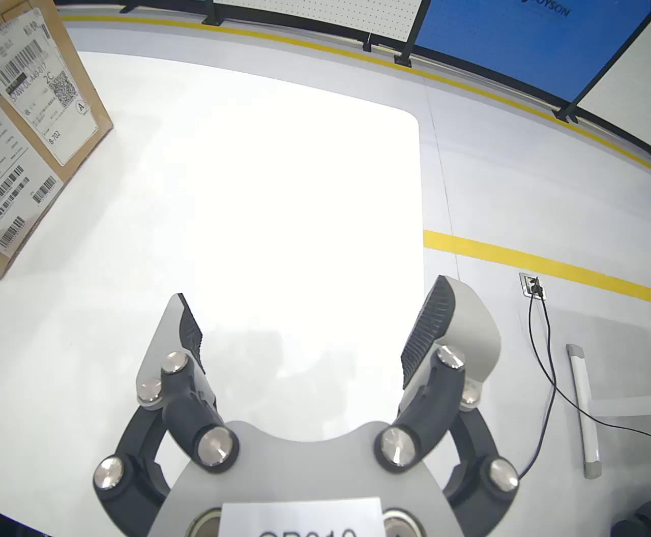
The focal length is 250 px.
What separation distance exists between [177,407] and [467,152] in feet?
5.894

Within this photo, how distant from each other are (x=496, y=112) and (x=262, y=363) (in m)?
2.351

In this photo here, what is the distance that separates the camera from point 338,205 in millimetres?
293

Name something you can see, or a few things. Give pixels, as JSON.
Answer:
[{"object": "black cable", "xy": [554, 379]}]

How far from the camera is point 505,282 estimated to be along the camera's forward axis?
1056mm

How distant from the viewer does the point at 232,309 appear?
0.227 meters

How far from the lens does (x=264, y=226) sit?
26.8 centimetres

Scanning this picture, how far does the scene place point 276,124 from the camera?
0.340 m

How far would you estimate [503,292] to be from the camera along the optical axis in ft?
3.385

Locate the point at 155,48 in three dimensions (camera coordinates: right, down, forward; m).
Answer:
(-1.126, -1.454, 1.511)

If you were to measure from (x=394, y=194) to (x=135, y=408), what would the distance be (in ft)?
1.109

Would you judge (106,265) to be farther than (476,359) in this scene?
Yes

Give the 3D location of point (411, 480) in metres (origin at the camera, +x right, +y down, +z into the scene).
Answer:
(0.019, 0.047, 0.051)

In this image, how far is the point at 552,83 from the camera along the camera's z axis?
71.65 inches

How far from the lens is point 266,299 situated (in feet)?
0.768

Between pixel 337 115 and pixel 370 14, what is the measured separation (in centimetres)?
209.4

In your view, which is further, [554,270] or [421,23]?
[421,23]

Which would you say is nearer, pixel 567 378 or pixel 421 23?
pixel 567 378
